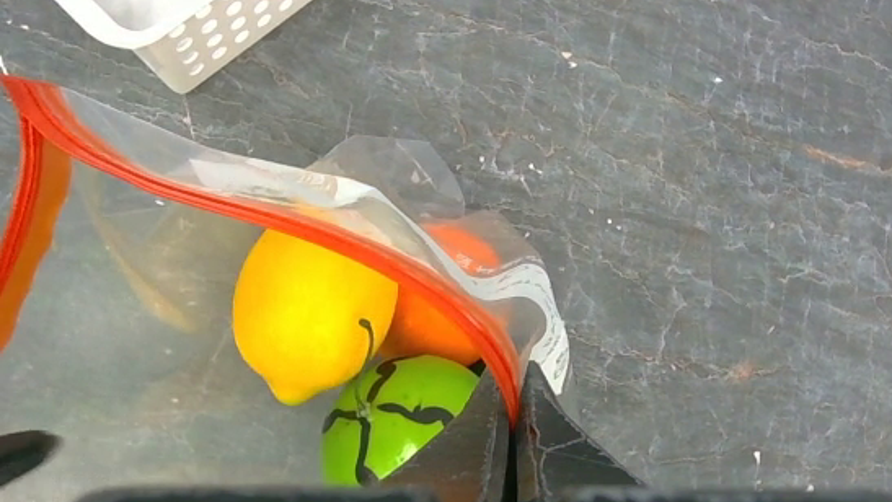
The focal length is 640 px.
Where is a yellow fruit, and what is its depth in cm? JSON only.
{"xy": [313, 312], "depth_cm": 24.7}
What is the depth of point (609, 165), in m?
0.410
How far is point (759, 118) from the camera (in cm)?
44.3
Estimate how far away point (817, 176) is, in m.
0.453
